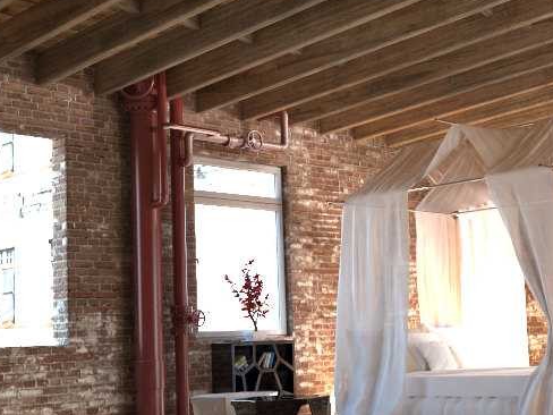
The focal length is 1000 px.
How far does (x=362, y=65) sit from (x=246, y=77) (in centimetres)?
109

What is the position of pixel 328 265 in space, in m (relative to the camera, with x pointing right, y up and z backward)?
(0.57, -0.64, -10.94)

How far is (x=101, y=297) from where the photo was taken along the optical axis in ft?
29.0

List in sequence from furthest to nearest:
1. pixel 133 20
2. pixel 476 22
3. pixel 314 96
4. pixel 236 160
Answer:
pixel 236 160 → pixel 314 96 → pixel 476 22 → pixel 133 20

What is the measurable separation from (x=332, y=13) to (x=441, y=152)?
68.3 inches

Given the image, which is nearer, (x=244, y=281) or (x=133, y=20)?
(x=133, y=20)

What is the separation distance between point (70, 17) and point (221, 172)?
10.4 feet

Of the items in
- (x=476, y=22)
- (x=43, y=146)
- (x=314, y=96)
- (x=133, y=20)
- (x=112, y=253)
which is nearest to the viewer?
(x=133, y=20)

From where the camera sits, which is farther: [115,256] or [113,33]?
[115,256]

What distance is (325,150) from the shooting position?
36.6ft

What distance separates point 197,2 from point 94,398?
3.58m

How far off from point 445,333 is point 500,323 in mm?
595

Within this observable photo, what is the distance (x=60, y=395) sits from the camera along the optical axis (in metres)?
8.44

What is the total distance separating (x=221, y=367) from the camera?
374 inches

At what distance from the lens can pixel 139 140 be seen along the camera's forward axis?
902 centimetres

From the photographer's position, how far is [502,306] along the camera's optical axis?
10026 millimetres

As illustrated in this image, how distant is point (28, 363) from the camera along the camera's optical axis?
27.1 feet

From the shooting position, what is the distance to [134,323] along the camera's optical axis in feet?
29.2

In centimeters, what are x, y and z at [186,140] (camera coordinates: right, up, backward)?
(-82, 62, -925)

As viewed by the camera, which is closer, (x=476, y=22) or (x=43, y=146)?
(x=476, y=22)

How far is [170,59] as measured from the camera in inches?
328

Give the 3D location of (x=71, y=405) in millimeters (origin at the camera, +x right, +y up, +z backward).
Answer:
(-1716, -1672, -8497)

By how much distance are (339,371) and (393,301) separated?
0.85m
